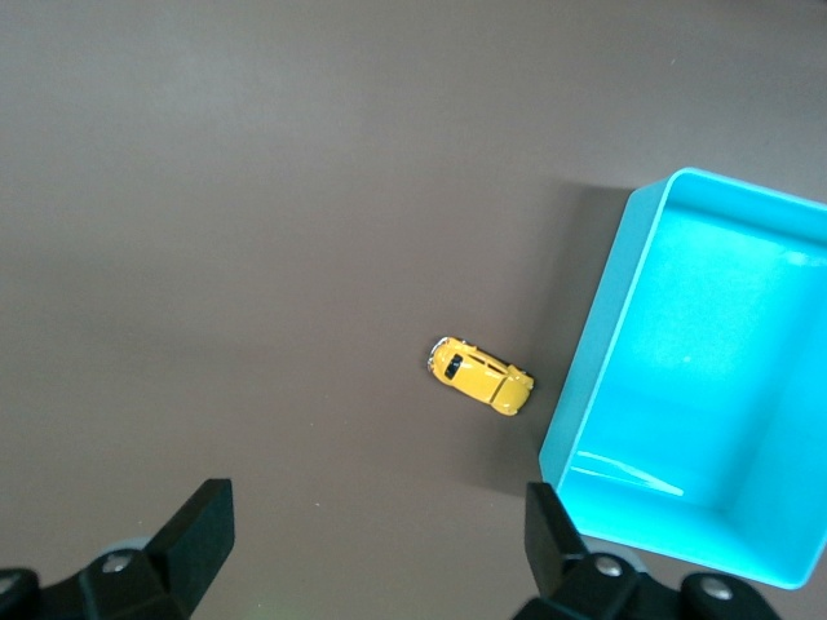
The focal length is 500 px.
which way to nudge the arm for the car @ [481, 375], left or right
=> Right, no doubt.
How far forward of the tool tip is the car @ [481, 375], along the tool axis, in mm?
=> Looks like 325 millimeters.
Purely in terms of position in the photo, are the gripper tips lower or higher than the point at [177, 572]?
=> The gripper tips are higher in the photo.
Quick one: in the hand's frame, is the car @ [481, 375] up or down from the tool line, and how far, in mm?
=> It's 40 millimeters down.
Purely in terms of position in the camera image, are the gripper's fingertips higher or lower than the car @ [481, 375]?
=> The gripper's fingertips are lower in the camera image.
